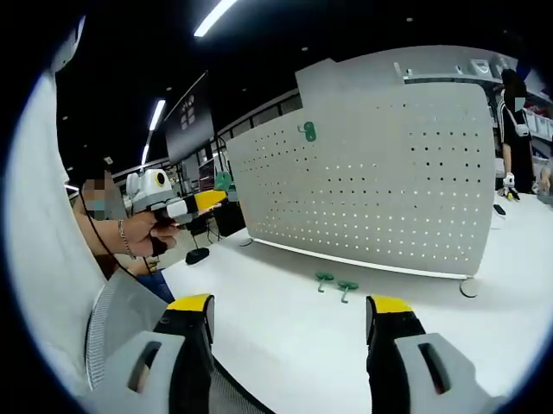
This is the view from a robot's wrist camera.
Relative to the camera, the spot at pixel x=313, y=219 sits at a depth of 449 mm.
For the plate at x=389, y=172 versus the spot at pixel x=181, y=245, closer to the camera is the plate at x=389, y=172.
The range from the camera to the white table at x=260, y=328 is 280 mm.
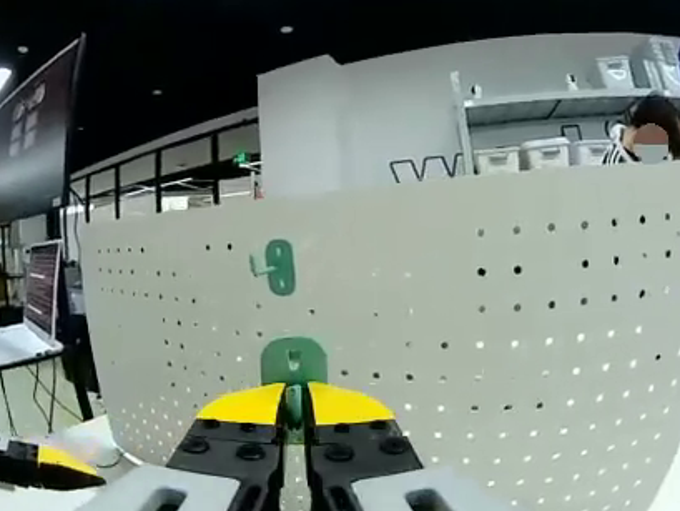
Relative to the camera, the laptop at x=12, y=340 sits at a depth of 565 mm.
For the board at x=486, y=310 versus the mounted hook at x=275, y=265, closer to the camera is the board.
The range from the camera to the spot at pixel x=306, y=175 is 2777 mm.
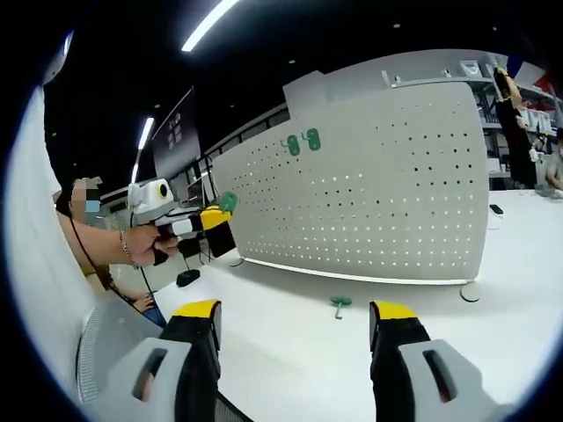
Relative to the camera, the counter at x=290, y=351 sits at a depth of 245 mm.
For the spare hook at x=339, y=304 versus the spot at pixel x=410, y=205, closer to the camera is the spot at pixel x=410, y=205.
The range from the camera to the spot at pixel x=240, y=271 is 571 mm.
